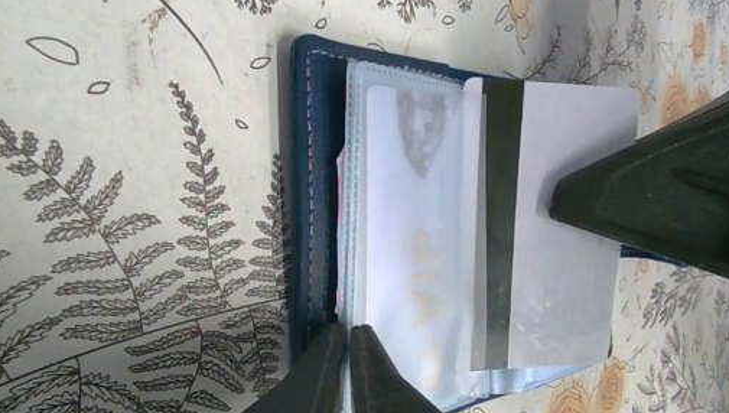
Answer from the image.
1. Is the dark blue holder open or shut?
Open
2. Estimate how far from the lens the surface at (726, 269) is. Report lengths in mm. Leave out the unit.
177
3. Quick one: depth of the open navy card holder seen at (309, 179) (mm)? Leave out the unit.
144
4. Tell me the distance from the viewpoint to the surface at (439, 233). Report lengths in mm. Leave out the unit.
170
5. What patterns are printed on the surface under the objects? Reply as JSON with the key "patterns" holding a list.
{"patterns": ["fern leaves", "flowers"]}
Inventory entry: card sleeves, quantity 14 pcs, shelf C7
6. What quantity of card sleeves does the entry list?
14 pcs
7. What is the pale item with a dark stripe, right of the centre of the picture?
A white card with a dark stripe
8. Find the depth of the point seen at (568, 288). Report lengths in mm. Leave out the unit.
194
